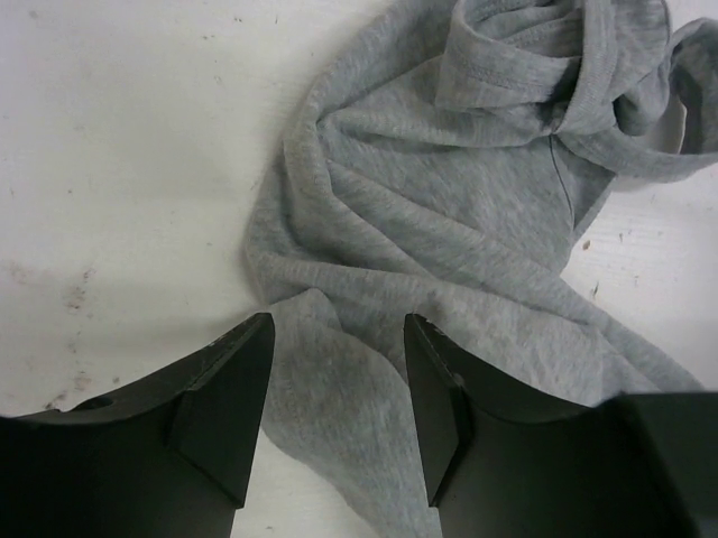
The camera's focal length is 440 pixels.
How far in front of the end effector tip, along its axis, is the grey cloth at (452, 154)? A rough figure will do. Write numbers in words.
ninety millimetres
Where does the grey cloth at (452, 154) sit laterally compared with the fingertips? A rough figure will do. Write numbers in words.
right fifty-two millimetres
